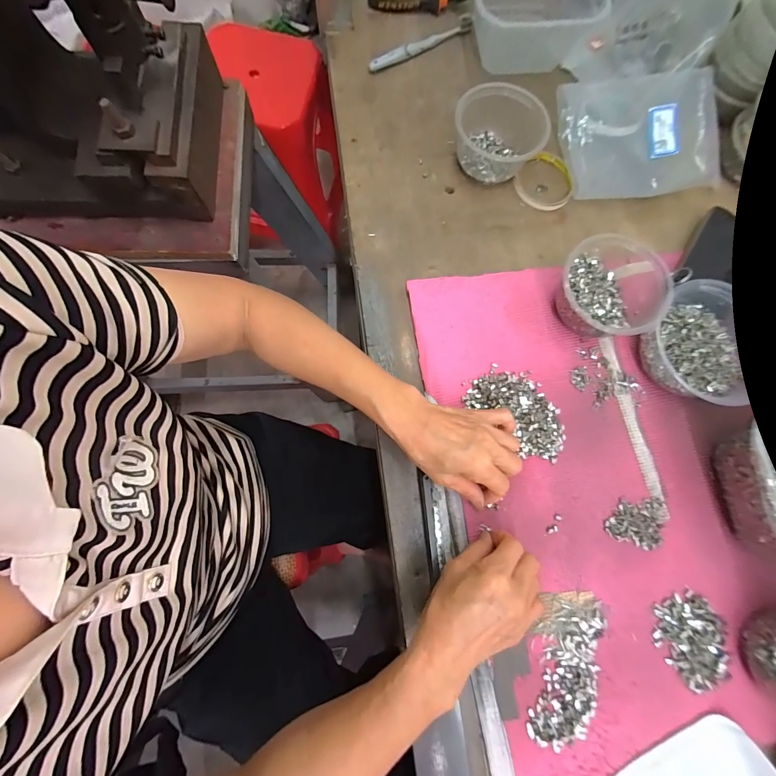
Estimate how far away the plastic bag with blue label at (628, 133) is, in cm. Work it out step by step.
Edges: (557, 135), (719, 135)
Real size parallel to the image plane ~ 22.2 cm
Size in pixels = 719 - 557 = 162 px
Focal length ~ 350 px
Depth = focal length * real size / size in pixels = 350 * 22.2 / 162 = 48.0 cm
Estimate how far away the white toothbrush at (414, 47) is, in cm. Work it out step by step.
Edges: (368, 70), (472, 21)
Real size parallel to the image plane ~ 16.9 cm
Size in pixels = sqrt((472 - 368)**2 + (70 - 21)**2) = 115 px
Depth = focal length * real size / size in pixels = 350 * 16.9 / 115 = 51.4 cm
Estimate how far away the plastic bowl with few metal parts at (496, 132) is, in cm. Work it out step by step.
Edges: (501, 81), (501, 183)
Real size parallel to the image plane ~ 13.1 cm
Size in pixels = 183 - 81 = 102 px
Depth = focal length * real size / size in pixels = 350 * 13.1 / 102 = 45.0 cm
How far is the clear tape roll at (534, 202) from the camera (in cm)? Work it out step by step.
Edges: (564, 163), (524, 203)
Real size parallel to the image plane ~ 7.8 cm
Size in pixels = sqrt((564 - 524)**2 + (203 - 163)**2) = 57 px
Depth = focal length * real size / size in pixels = 350 * 7.8 / 57 = 47.9 cm
